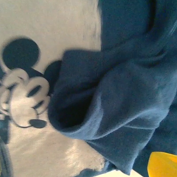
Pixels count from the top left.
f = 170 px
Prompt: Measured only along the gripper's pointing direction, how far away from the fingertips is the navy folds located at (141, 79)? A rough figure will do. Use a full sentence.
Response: Moving straight along its axis, the tool tip reaches the level of the navy folds located at (141, 79) after 7 cm.

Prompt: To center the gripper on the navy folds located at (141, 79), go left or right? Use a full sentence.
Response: The lateral correction needed for the navy folds located at (141, 79) is to the right.

